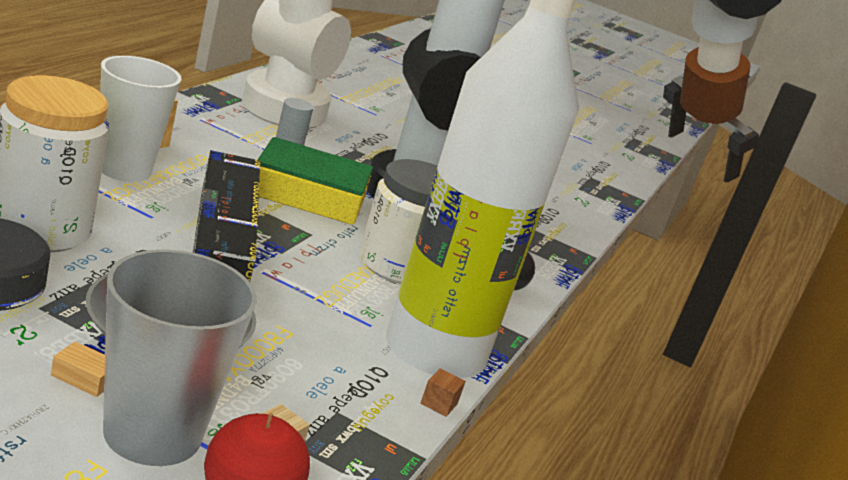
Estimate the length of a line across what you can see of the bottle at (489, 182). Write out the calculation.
True size ~ 8.4 cm
Edges: (438, 165), (545, 201)
Apparent size = sqrt((545 - 438)**2 + (201 - 165)**2) = 113 px
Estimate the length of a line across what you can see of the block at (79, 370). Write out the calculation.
True size ~ 2.9 cm
Edges: (72, 385), (90, 348)
Apparent size = sqrt((90 - 72)**2 + (385 - 348)**2) = 41 px
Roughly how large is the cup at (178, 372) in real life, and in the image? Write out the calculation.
True size ~ 13.5 cm
Edges: (176, 463), (182, 251)
Apparent size = sqrt((182 - 176)**2 + (463 - 251)**2) = 212 px
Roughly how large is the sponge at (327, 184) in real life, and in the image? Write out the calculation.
True size ~ 10.5 cm
Edges: (260, 164), (364, 196)
Apparent size = sqrt((364 - 260)**2 + (196 - 164)**2) = 109 px
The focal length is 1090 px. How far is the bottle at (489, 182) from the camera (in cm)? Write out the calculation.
Depth = focal length * true size / apparent size = 1090 * 8.4 / 113 = 81.0 cm
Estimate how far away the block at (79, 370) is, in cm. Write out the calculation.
Depth = focal length * true size / apparent size = 1090 * 2.9 / 41 = 77.1 cm
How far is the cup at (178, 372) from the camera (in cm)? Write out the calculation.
Depth = focal length * true size / apparent size = 1090 * 13.5 / 212 = 69.4 cm
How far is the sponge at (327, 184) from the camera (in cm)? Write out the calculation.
Depth = focal length * true size / apparent size = 1090 * 10.5 / 109 = 105.0 cm
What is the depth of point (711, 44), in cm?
109.0
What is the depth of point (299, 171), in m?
1.055
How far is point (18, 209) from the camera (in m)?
0.850
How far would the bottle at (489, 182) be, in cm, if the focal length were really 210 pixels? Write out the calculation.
Depth = focal length * true size / apparent size = 210 * 8.4 / 113 = 15.6 cm
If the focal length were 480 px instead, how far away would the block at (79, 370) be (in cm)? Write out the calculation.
Depth = focal length * true size / apparent size = 480 * 2.9 / 41 = 34.0 cm
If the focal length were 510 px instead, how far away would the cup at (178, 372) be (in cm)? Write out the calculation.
Depth = focal length * true size / apparent size = 510 * 13.5 / 212 = 32.5 cm
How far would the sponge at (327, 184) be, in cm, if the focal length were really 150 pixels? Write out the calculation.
Depth = focal length * true size / apparent size = 150 * 10.5 / 109 = 14.4 cm
